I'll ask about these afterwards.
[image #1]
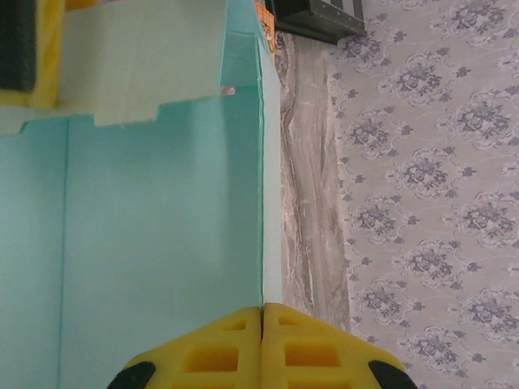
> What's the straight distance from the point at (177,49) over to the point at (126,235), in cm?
9.2 cm
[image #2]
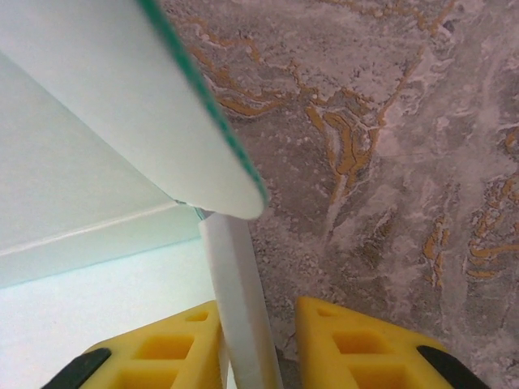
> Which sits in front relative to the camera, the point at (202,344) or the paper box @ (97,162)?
The point at (202,344)
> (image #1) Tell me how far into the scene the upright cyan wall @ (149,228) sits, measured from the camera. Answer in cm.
14.8 cm
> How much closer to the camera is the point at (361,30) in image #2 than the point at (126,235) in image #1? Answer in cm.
4.1 cm
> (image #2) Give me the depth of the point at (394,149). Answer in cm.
10.2 cm
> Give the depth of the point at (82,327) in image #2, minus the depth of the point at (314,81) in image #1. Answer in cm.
-28.9 cm
